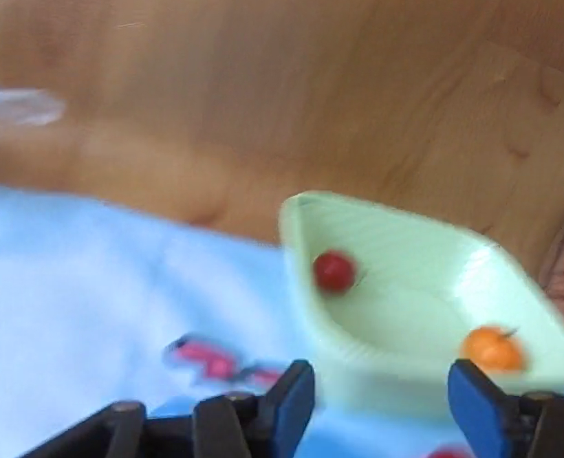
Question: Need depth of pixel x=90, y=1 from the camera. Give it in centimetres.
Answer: In camera coordinates, pixel x=90, y=1 has a depth of 32.9 cm.

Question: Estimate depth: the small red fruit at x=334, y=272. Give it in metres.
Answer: From the lens, the small red fruit at x=334, y=272 is about 0.330 m away.

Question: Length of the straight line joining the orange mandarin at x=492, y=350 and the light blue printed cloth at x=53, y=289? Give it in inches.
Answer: distance from the orange mandarin at x=492, y=350 to the light blue printed cloth at x=53, y=289 is roughly 10.1 in

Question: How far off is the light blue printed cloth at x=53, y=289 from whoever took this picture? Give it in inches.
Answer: The light blue printed cloth at x=53, y=289 sits 10.5 in from the camera.

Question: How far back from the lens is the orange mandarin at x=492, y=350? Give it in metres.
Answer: From the lens, the orange mandarin at x=492, y=350 is about 0.276 m away.

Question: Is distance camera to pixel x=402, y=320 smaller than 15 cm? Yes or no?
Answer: no

